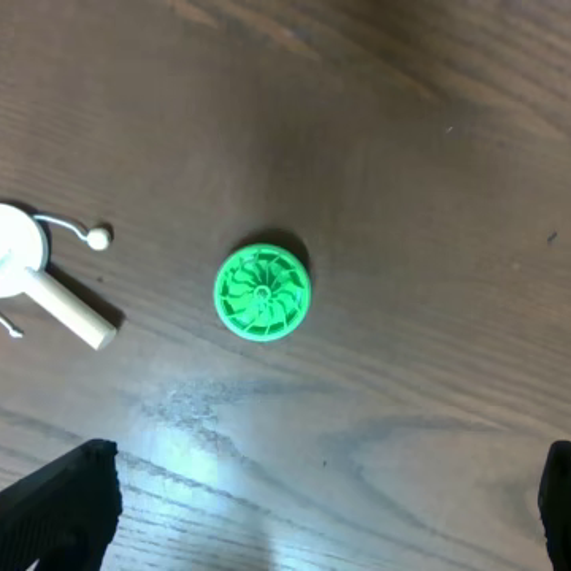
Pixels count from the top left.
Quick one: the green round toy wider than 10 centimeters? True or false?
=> False.
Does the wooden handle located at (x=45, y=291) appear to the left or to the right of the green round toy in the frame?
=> left
